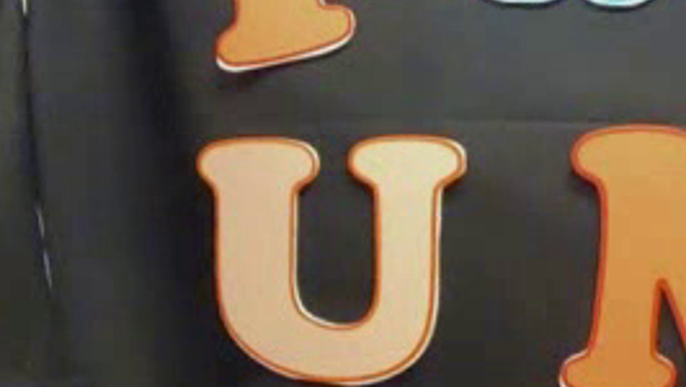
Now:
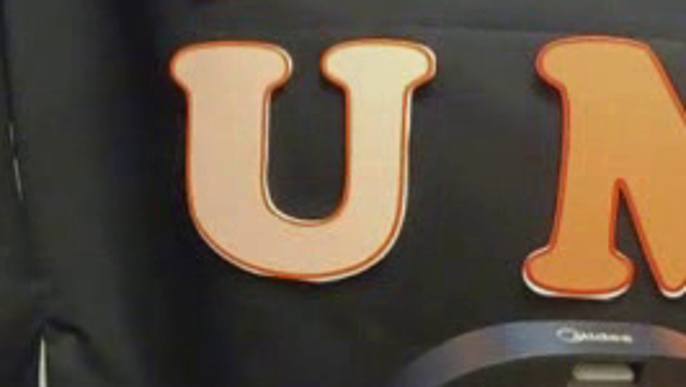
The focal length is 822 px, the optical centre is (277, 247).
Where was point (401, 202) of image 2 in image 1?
[433, 304]
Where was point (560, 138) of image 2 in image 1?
[598, 235]
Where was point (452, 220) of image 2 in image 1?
[486, 323]
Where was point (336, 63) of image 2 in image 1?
[364, 160]
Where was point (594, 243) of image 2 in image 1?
[634, 346]
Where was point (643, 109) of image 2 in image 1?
[685, 202]
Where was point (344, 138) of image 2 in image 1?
[374, 238]
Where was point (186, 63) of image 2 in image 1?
[213, 160]
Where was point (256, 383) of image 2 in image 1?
out of view
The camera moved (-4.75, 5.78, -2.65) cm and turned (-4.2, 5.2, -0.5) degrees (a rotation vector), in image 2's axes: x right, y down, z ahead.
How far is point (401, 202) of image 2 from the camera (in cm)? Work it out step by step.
Match in image 1: (433, 304)
Lens distortion: too large to triangulate
Depth: about 84.8 cm
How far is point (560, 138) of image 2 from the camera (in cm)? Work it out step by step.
Match in image 1: (598, 235)
Lens distortion: too large to triangulate
Depth: about 79.7 cm
